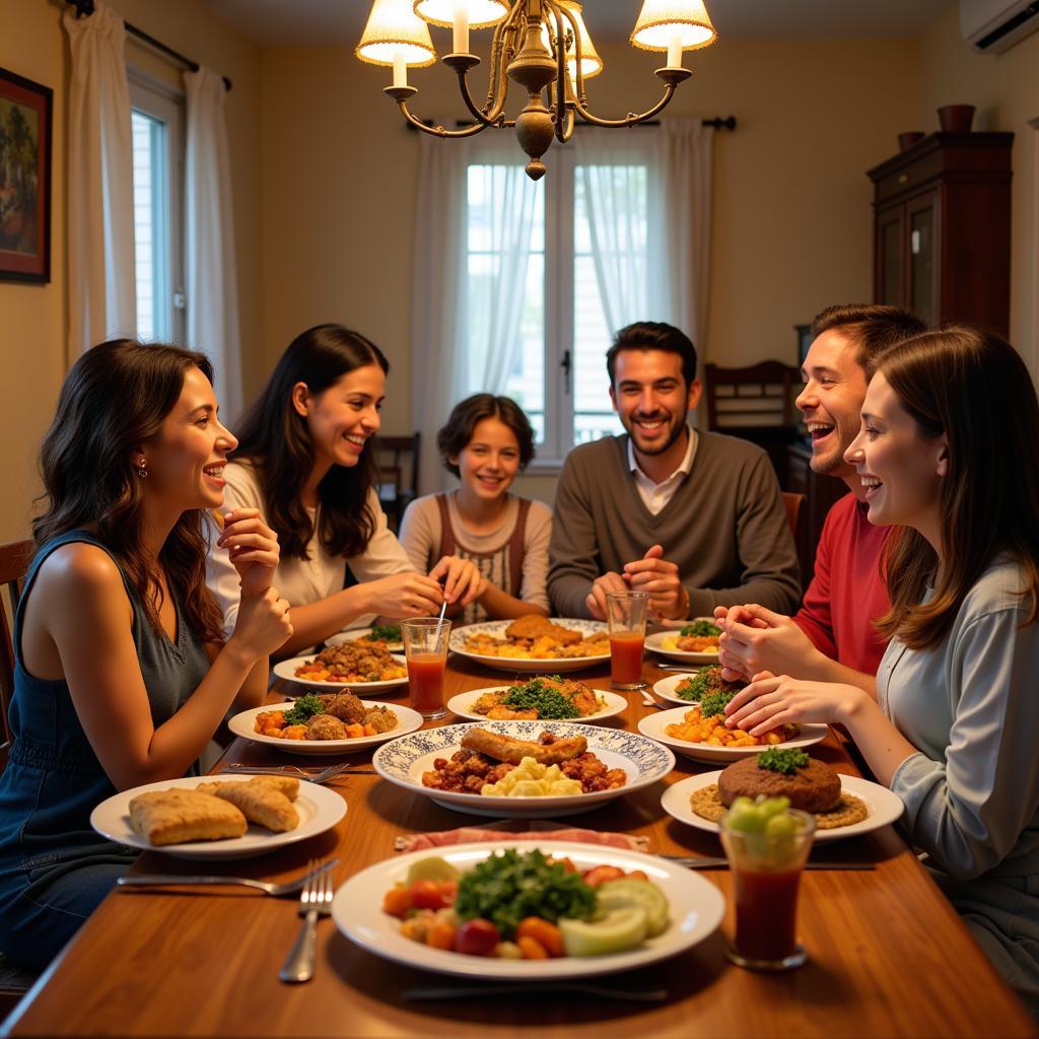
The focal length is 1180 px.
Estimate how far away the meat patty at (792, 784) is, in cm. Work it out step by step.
Endpoints: (719, 774), (841, 784)
True size ≈ 14.1 cm
Apparent size = √((841 - 719)² + (784 - 774)²) = 122 px
Depth = focal length × true size / apparent size = 1180 × 14.1 / 122 = 136.4 cm
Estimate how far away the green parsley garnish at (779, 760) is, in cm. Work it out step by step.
Endpoints: (756, 761), (809, 762)
True size ≈ 6.3 cm
Apparent size = √((809 - 756)² + (762 - 761)²) = 53 px
Depth = focal length × true size / apparent size = 1180 × 6.3 / 53 = 140.3 cm
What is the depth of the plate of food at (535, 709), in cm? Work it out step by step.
Endpoints: (448, 699), (627, 703)
True size ≈ 28.6 cm
Apparent size = √((627 - 448)² + (703 - 699)²) = 179 px
Depth = focal length × true size / apparent size = 1180 × 28.6 / 179 = 188.5 cm
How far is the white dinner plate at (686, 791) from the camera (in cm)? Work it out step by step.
Endpoints: (660, 804), (903, 807)
True size ≈ 29.0 cm
Apparent size = √((903 - 660)² + (807 - 804)²) = 243 px
Depth = focal length × true size / apparent size = 1180 × 29.0 / 243 = 140.8 cm
